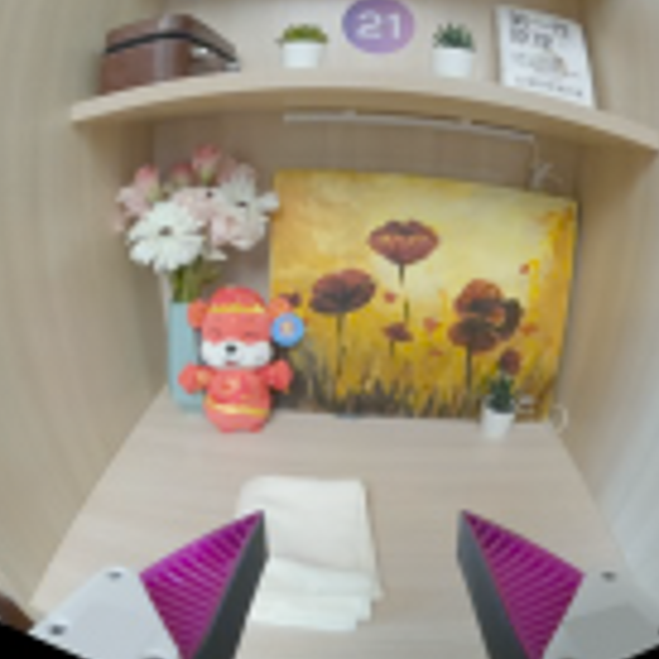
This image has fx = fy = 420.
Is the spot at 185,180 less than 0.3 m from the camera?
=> No.
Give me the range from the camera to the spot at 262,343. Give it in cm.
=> ~62.1 cm.
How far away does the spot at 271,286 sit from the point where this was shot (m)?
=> ~0.659 m.
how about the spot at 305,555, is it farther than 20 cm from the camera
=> Yes.
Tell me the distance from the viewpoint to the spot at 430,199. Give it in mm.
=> ~606 mm.
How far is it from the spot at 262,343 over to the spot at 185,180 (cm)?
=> ~27.8 cm.
